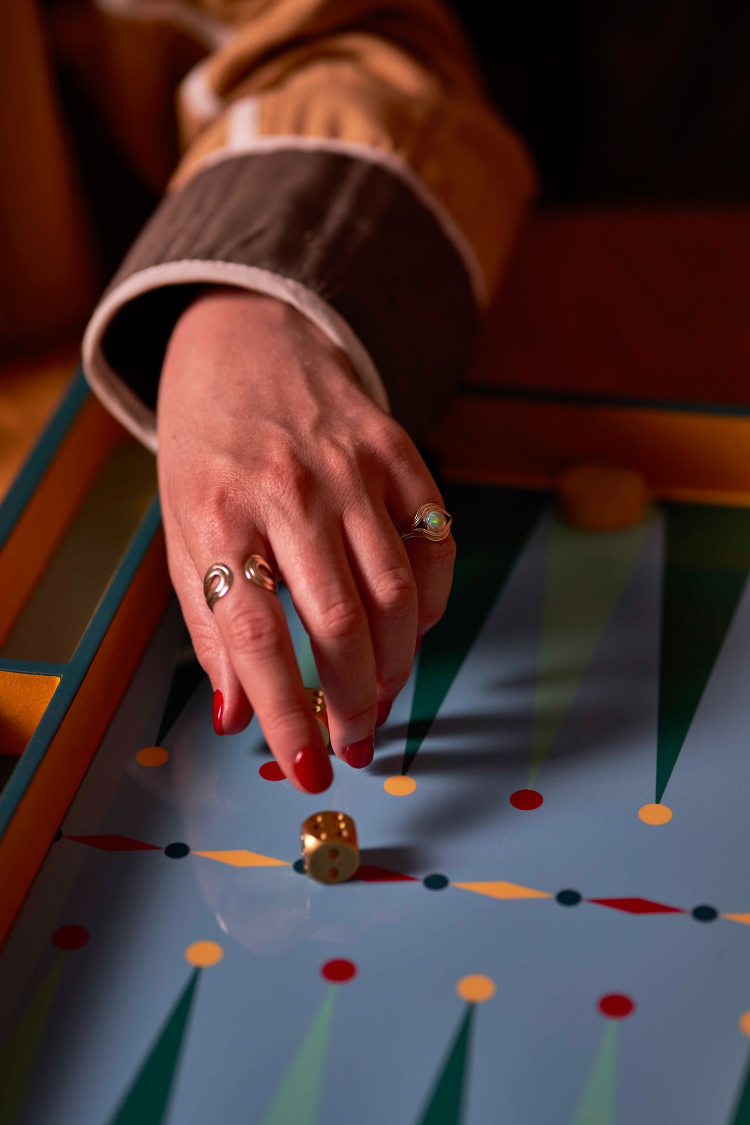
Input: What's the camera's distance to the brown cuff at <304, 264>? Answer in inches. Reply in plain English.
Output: It's about 22.5 inches away.
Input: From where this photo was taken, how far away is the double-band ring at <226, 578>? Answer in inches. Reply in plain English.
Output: Somewhere near 19.5 inches.
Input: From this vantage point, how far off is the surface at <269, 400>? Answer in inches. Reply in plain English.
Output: Close to 21.2 inches.
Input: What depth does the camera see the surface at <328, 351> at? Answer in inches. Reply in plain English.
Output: That's 22.2 inches.
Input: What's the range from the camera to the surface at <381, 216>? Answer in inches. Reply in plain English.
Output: It's 23.8 inches away.
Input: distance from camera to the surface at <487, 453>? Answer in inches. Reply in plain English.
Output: About 25.8 inches from the camera.
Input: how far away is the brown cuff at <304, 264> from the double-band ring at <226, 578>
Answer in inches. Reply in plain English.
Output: I'd say 5.6 inches.
